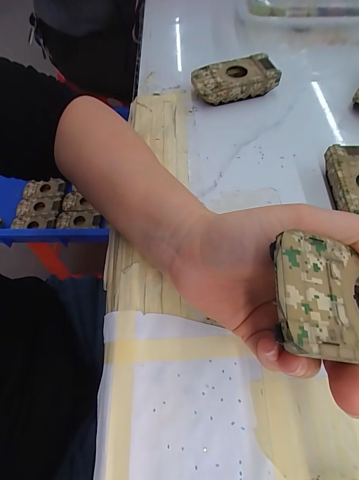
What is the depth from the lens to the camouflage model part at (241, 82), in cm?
31.4
